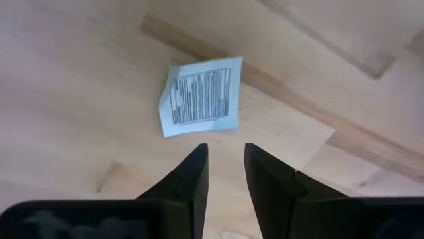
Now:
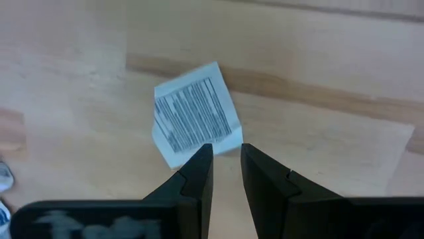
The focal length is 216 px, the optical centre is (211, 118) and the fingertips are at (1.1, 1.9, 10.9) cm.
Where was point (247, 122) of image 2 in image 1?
[242, 108]
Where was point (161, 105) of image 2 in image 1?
[181, 84]
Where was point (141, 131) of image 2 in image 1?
[145, 100]
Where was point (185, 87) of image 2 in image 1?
[207, 72]
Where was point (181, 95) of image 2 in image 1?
[201, 78]
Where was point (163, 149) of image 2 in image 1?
[164, 119]
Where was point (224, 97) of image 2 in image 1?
[234, 87]
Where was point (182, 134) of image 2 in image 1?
[187, 110]
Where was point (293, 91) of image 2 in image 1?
[284, 93]
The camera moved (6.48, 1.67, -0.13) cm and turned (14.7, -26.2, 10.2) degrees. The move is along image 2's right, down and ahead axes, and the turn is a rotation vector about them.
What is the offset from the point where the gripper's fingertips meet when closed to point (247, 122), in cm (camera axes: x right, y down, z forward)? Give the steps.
Same point in image 1: (242, 108)
Lens distortion: small
Without the rotation = (242, 108) rotated by (-14.7, 26.2, -10.2) degrees = (363, 152)
Parallax in x = 363 − 247 = 116 px
Pixels from centre = 363 − 211 = 152 px
Depth = (focal length × move right − pixels from centre × move ahead) / parallax = (216 × 6.48 − 152 × (-0.13)) / 116 = (1399.68 − (-19.76)) / 116 = 1419.44 / 116 = 12.2 cm
Right of the camera = (x − centre x) × depth / focal length = (247 − 211) × 12.2 / 216 = 2.0 cm
Down from the camera = (y − centre y) × depth / focal length = (122 − 118) × 12.2 / 216 = 0.2 cm
Offset = (right, down, depth) − fingertips = (2.0, 0.2, 12.2) − (1.1, 1.9, 10.9) = (0.9, -1.7, 1.3) cm
Is that point where the fingertips would close? no
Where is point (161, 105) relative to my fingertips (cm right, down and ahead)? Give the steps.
Same point in image 1: (181, 84)
Lens distortion: small
Without the rotation = (181, 84) rotated by (-14.7, 26.2, -10.2) degrees = (282, 137)
Parallax in x = 282 − 161 = 121 px
Pixels from centre = 282 − 211 = 71 px
Depth = (focal length × move right − pixels from centre × move ahead) / parallax = (216 × 6.48 − 71 × (-0.13)) / 121 = (1399.68 − (-9.23)) / 121 = 1408.91 / 121 = 11.6 cm
Right of the camera = (x − centre x) × depth / focal length = (161 − 211) × 11.6 / 216 = -2.7 cm
Down from the camera = (y − centre y) × depth / focal length = (105 − 118) × 11.6 / 216 = -0.7 cm
Offset = (right, down, depth) − fingertips = (-2.7, -0.7, 11.6) − (1.1, 1.9, 10.9) = (-3.8, -2.6, 0.7) cm
Is that point where the fingertips would close? no
